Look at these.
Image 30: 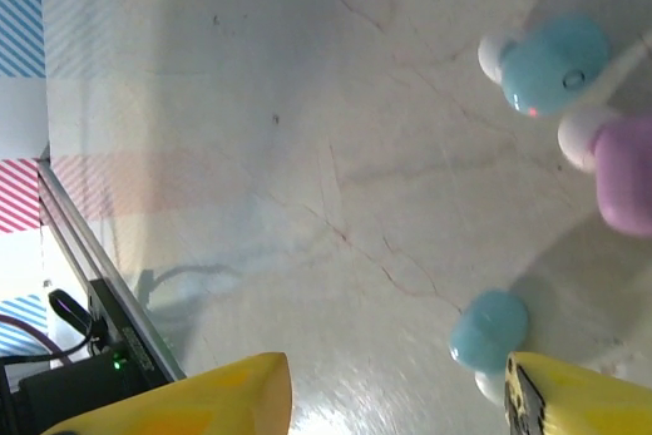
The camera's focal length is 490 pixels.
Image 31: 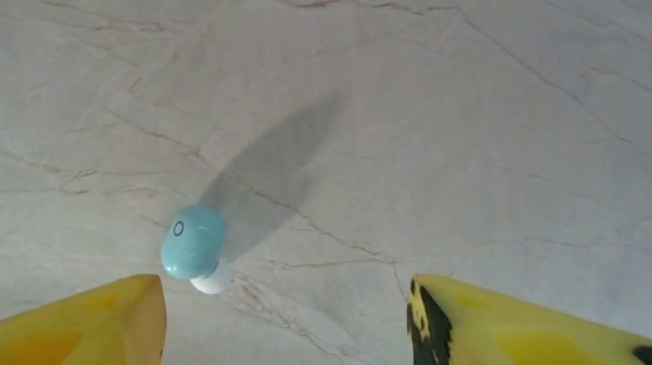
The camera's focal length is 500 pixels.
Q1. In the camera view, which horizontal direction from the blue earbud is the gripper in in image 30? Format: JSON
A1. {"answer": "left"}

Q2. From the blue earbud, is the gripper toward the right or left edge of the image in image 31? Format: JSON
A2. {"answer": "right"}

